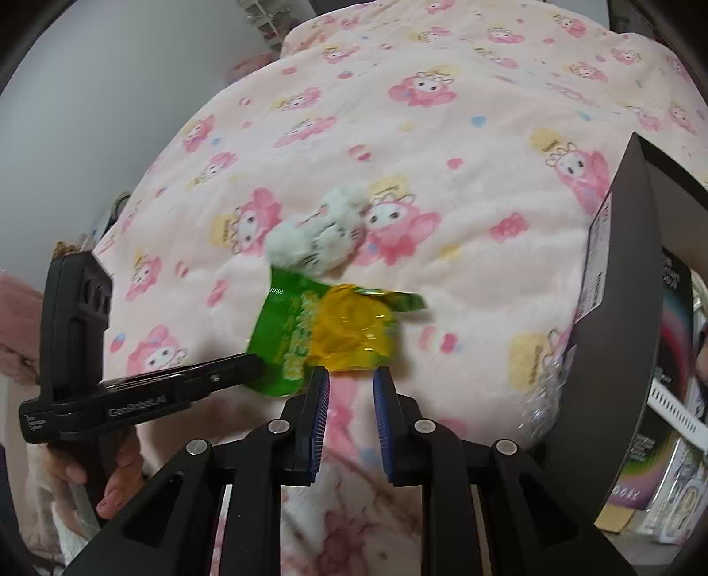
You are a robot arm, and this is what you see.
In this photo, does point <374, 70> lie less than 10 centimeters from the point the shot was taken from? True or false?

false

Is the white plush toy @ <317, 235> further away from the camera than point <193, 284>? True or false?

false

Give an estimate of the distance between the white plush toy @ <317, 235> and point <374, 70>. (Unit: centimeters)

31.5

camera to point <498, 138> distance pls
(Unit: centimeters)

20.9

